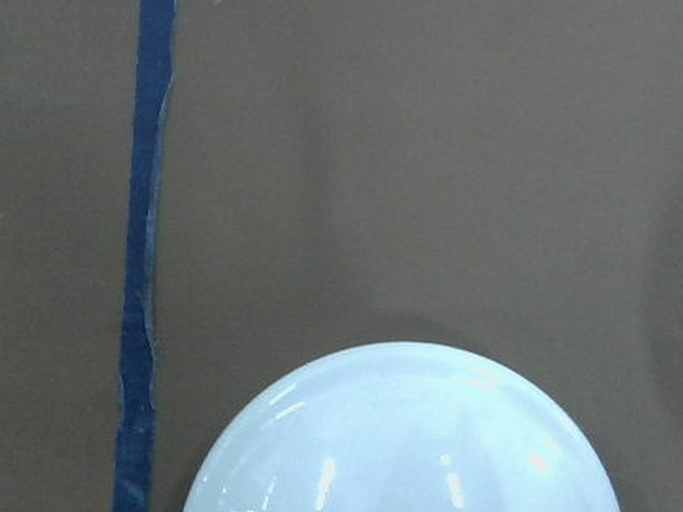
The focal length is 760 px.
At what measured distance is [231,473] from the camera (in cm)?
18.1

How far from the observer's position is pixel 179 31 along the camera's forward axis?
0.642 feet

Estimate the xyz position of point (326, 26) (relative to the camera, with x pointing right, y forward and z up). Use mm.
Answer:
(-4, 195, 60)

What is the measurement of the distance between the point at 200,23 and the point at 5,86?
0.053 metres

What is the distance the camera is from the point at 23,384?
0.646 feet

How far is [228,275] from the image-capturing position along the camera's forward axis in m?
0.196

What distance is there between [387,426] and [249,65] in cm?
9.8

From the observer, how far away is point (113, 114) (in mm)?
196

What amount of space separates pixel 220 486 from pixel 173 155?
83 millimetres

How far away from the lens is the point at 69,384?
0.197 meters

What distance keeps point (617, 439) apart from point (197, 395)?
108mm

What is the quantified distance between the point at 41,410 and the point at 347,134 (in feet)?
0.345

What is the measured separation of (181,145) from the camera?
0.643 feet

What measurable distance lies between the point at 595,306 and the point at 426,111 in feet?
0.219

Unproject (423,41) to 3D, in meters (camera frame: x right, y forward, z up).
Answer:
(0.022, 0.195, 0.056)

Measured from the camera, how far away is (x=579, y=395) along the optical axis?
195 millimetres

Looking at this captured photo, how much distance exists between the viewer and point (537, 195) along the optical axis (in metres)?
0.195

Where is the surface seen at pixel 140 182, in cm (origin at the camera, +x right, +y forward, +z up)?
(-5.2, 19.6, 1.9)
